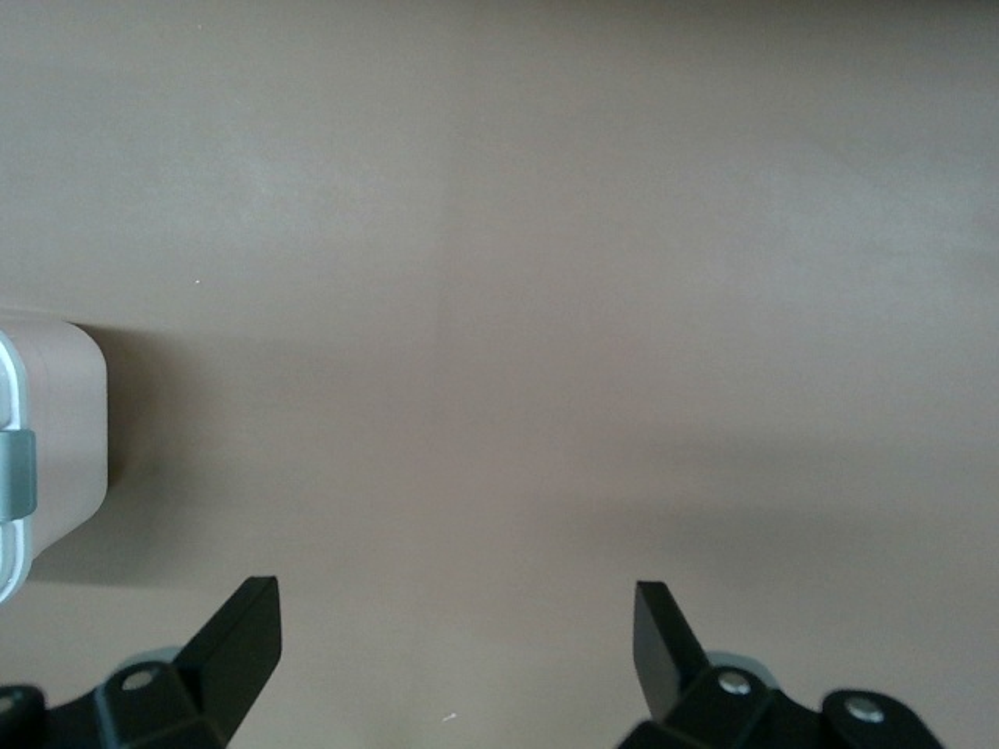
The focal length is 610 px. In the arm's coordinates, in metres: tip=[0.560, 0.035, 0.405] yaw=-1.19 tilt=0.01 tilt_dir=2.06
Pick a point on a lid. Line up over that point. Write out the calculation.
Lid: pixel (19, 476)
Where the gripper would land: (493, 389)
Offset right in the picture: about -0.329 m
Offset up in the picture: about -0.036 m
Picture right, in the arm's axes = (cos(yaw), sin(yaw)) = (cos(-1.19), sin(-1.19)) = (0.372, -0.928)
Picture up, in the arm's axes = (-sin(yaw), cos(yaw)) = (0.928, 0.372)
Move = offset right * picture right + offset up * picture up = -0.329 * (0.372, -0.928) + (-0.036) * (0.928, 0.372) = (-0.156, 0.292) m
Target = tip + move = (0.560, 0.035) + (-0.156, 0.292) = (0.404, 0.327) m
Distance to move = sqrt((-0.156)^2 + 0.292^2) = 0.331 m
Already lined up (within 0.02 m)? 0.331 >= 0.02, so no
